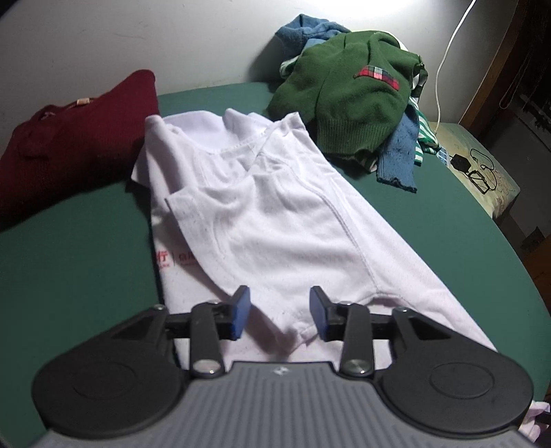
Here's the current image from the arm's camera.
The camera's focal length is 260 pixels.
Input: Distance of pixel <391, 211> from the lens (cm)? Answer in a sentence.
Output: It's 31.3 centimeters away.
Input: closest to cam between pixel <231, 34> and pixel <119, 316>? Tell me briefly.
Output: Pixel <119, 316>, by the look of it.
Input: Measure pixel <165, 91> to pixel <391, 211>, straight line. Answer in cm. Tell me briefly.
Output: Approximately 44.8 centimeters.
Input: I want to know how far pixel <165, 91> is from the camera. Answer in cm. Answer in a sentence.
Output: It's roughly 40.4 centimeters from the lens.
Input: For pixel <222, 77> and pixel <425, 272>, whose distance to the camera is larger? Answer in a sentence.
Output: The farther one is pixel <222, 77>.
